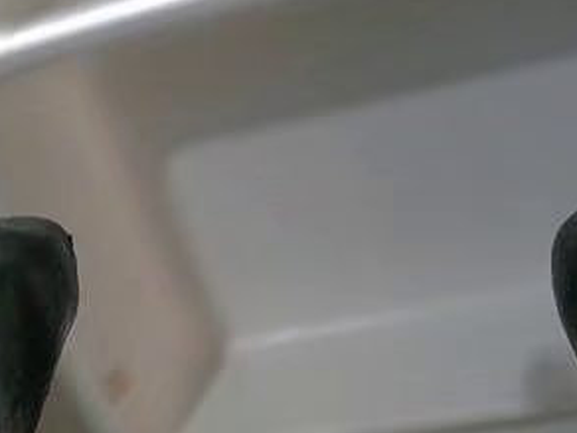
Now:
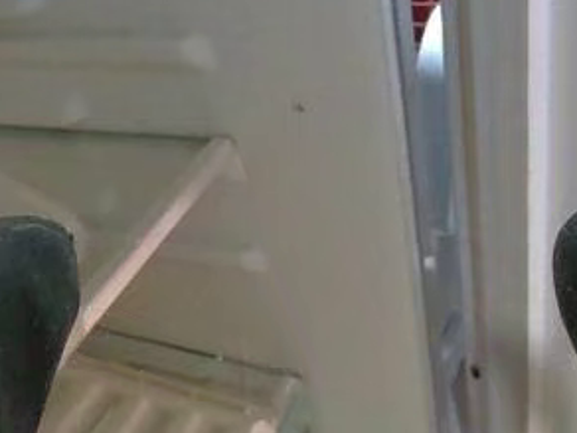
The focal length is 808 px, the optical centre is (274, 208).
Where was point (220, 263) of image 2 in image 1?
hidden
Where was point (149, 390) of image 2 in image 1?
out of view
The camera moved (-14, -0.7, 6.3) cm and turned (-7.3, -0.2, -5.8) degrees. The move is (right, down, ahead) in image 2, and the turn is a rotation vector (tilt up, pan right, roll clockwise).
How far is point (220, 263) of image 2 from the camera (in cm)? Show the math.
Same point in image 1: hidden, so can't triangulate
Estimated depth ~ 45.0 cm
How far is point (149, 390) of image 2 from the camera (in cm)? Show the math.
Same point in image 1: out of view, so can't triangulate
Estimated depth ~ 51.4 cm
